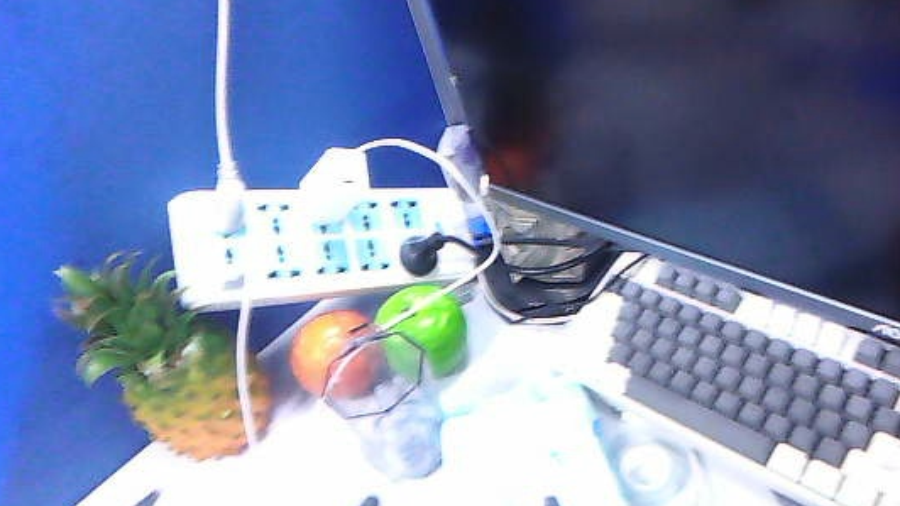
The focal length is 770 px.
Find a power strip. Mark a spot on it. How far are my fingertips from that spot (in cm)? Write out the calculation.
Where the fingertips would meet: pixel (460, 498), depth ≈ 9.6 cm
Power strip: pixel (303, 247), depth ≈ 67.6 cm
Ahead = object depth − fingertip depth = 67.6 − 9.6 = 58.0 cm
Right of the fingertips ≈ -19.2 cm
Down from the fingertips ≈ 0.6 cm
Distance = √(ahead² + right² + down²) = √(58.0² + (-19.2)² + 0.6²) = 61.1 cm
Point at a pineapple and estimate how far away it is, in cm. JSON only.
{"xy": [171, 357], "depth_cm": 59.6}
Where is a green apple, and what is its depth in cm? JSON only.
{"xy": [433, 327], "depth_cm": 65.9}
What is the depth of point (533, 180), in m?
0.554
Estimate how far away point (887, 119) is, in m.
0.344
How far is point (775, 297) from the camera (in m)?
0.473
